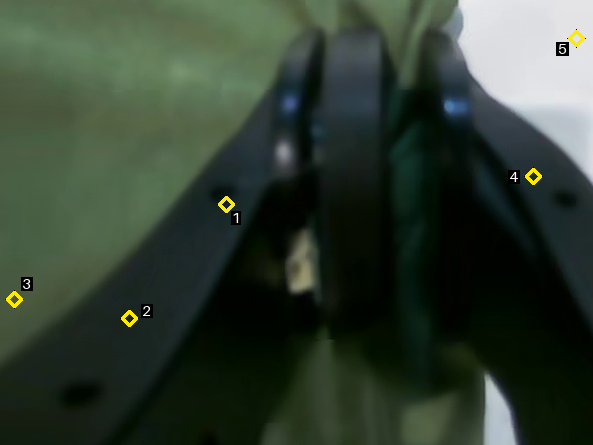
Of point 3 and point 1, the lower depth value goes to point 1.
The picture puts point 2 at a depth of 0.069 m.
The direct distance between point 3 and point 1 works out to 0.078 m.
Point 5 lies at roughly 0.121 m from the camera.
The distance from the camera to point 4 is 0.082 m.
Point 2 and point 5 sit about 0.094 m from each other.
